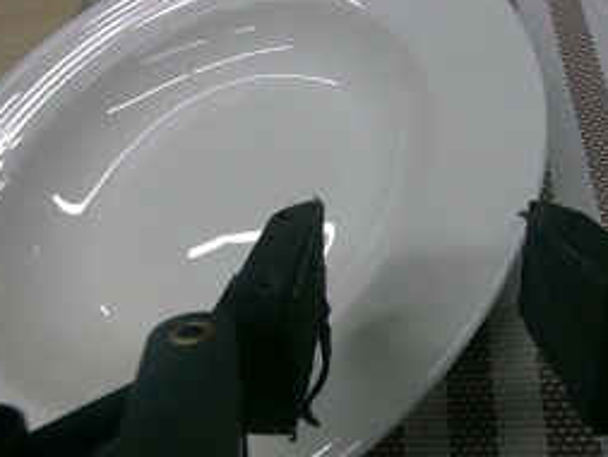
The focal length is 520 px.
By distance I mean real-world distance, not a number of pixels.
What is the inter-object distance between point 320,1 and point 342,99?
37 mm

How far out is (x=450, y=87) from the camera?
0.130 m

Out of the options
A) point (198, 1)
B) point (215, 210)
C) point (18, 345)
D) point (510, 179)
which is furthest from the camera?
point (198, 1)

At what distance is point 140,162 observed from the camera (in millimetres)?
213

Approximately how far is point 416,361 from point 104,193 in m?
0.153

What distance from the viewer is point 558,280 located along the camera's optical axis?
7.6cm

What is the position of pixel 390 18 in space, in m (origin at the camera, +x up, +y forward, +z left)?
(0.068, 0.165, -0.028)

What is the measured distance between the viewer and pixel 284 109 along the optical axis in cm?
19.7

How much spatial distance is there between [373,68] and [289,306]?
4.77 inches

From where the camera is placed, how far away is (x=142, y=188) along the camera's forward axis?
0.204m

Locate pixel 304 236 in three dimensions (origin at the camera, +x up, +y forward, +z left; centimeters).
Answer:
(-0.1, 8.5, 0.0)

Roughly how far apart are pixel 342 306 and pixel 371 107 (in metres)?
0.088

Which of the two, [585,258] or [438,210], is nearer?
[585,258]

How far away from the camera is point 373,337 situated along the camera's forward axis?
3.61 inches

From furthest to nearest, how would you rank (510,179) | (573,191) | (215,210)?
1. (215,210)
2. (573,191)
3. (510,179)

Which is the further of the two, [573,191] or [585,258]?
[573,191]

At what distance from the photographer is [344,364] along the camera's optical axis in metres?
0.090

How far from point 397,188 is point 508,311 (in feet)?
0.145

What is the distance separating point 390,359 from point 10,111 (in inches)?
6.83

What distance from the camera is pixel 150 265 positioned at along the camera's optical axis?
183 millimetres

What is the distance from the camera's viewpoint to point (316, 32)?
0.191 metres

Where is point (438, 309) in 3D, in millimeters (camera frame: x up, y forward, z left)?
(-14, 90, -24)

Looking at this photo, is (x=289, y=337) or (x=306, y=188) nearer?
(x=289, y=337)
